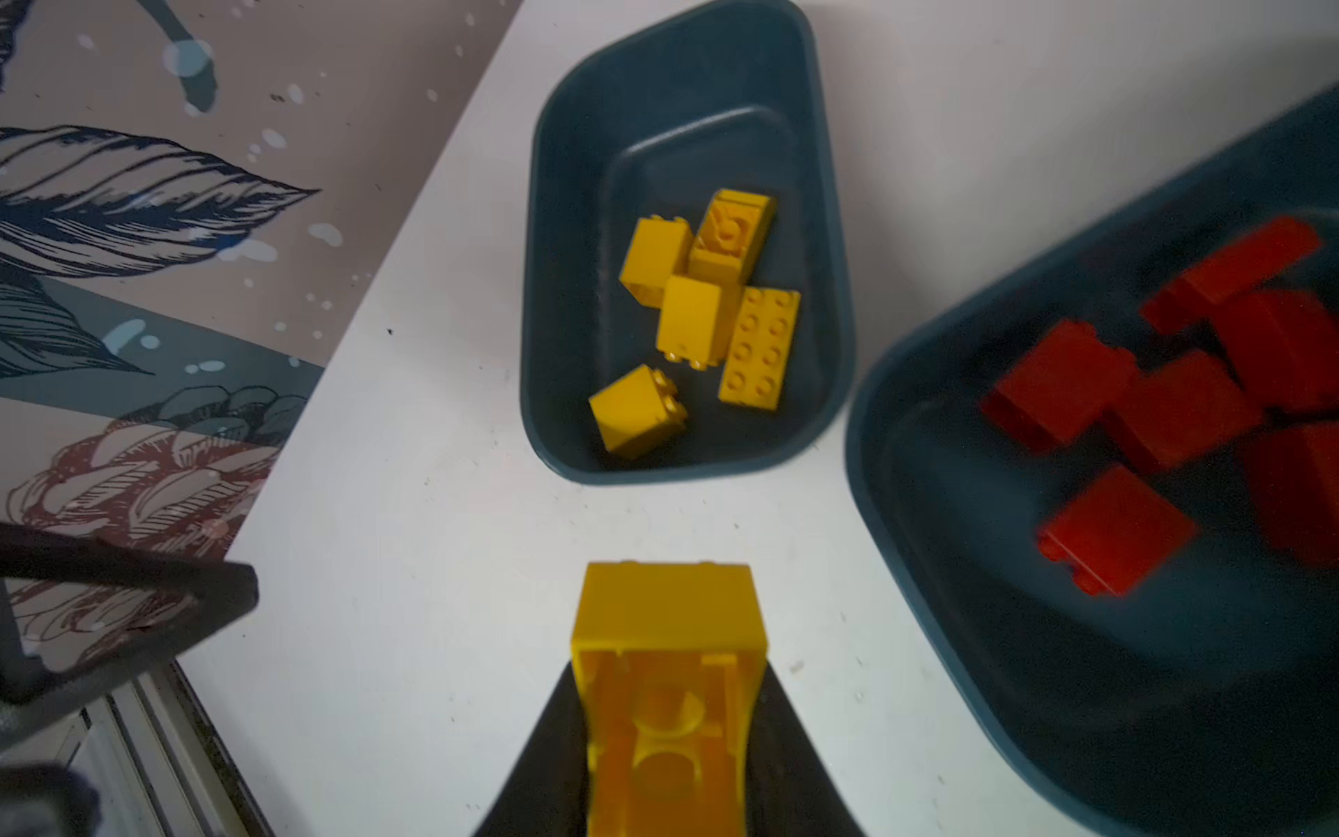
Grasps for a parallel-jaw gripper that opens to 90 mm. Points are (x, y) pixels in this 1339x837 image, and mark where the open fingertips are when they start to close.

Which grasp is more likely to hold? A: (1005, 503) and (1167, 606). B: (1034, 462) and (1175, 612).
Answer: A

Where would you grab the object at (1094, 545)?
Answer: [[1043, 494], [1152, 585]]

